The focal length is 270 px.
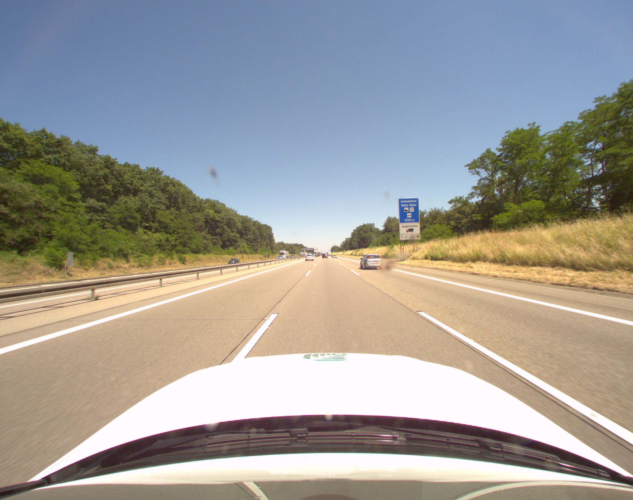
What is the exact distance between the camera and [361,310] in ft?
23.3

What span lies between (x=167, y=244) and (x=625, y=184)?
76.0m

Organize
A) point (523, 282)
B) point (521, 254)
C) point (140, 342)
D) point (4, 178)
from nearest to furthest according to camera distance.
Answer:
point (140, 342) → point (523, 282) → point (521, 254) → point (4, 178)

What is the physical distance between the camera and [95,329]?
5761 mm

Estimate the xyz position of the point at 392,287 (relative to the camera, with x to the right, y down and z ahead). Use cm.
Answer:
(337, 162, 1184)

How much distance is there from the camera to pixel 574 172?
35.6 m

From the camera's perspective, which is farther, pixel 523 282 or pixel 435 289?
pixel 523 282

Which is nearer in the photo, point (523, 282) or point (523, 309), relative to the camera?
point (523, 309)

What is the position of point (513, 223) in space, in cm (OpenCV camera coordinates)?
(2435, -322, 3264)

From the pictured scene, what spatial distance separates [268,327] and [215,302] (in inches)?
145

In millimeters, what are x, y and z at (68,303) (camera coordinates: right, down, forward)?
(-8593, 1821, 9476)

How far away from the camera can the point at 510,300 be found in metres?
8.06

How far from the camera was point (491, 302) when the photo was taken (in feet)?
25.6

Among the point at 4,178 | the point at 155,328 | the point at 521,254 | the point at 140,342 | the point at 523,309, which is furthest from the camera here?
the point at 4,178

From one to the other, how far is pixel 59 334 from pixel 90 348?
62.4 inches

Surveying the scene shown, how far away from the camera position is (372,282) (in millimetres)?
13746

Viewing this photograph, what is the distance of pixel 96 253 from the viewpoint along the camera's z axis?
36.7 m

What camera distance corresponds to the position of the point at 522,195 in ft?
136

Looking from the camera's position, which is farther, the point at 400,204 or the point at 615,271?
the point at 400,204

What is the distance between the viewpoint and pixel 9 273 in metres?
25.1

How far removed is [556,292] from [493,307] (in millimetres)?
4389

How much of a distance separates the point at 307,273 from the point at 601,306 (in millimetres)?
16461

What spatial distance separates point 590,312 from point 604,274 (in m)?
6.56
